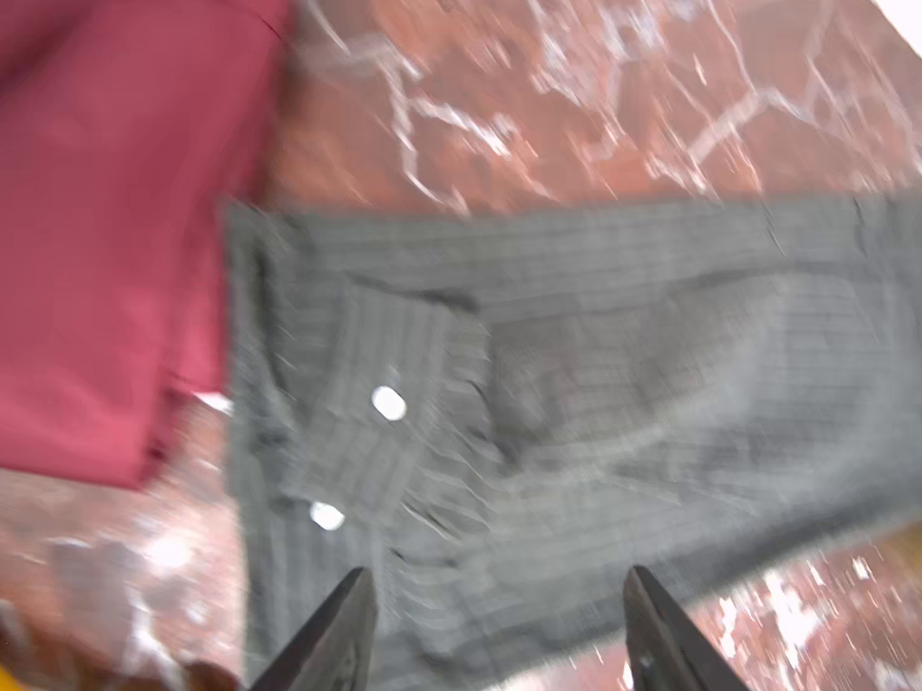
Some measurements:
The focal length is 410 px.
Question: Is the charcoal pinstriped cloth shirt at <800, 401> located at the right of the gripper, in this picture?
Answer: yes

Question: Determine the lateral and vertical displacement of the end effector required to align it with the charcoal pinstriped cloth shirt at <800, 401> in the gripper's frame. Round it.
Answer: It's 22 cm to the right and 7 cm down.

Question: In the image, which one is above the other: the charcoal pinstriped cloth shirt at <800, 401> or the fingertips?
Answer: In the image, the charcoal pinstriped cloth shirt at <800, 401> is above the fingertips.

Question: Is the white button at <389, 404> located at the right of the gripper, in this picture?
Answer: no

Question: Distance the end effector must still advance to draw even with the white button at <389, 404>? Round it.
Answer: Still 11 cm.

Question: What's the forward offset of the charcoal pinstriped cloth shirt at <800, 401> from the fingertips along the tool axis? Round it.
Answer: Around 18 cm to go.

